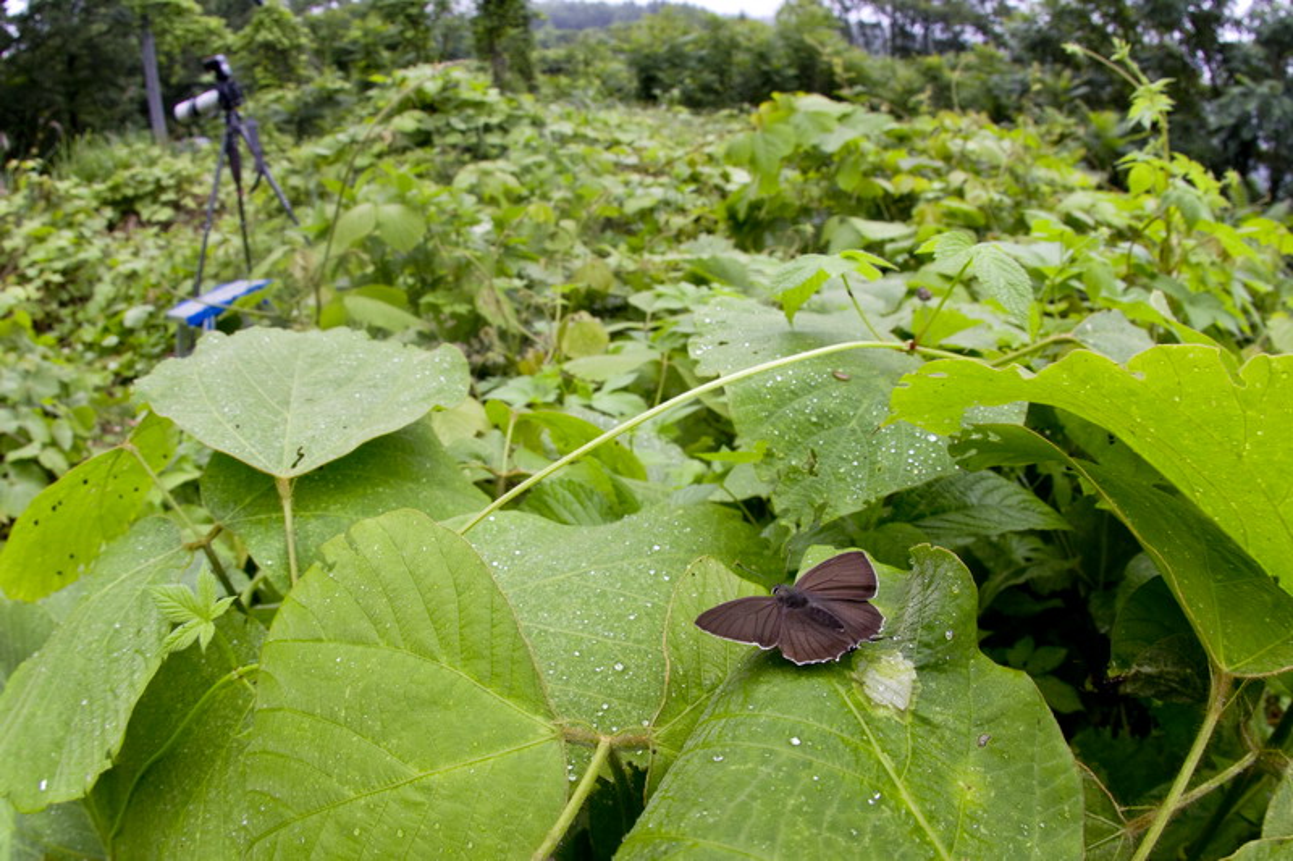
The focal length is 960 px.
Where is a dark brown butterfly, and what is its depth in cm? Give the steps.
Location: (807, 613)
Edge pixels: (702, 629), (875, 595)
Apparent size = sqrt((875 - 702)^2 + (629 - 595)^2) = 176 px
Real size: about 3.9 cm
Distance from the camera = focal length * real size / apparent size = 960 * 3.9 / 176 = 21.3 cm
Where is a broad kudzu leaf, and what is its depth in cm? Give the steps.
Location: (875, 750)
Edge pixels: (658, 789), (1052, 721)
Apparent size = sqrt((1052 - 658)^2 + (789 - 721)^2) = 400 px
Real size: about 8.2 cm
Distance from the camera = focal length * real size / apparent size = 960 * 8.2 / 400 = 19.7 cm
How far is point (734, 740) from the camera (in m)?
0.197
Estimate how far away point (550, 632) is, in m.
0.257
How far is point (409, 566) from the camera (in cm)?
23.2
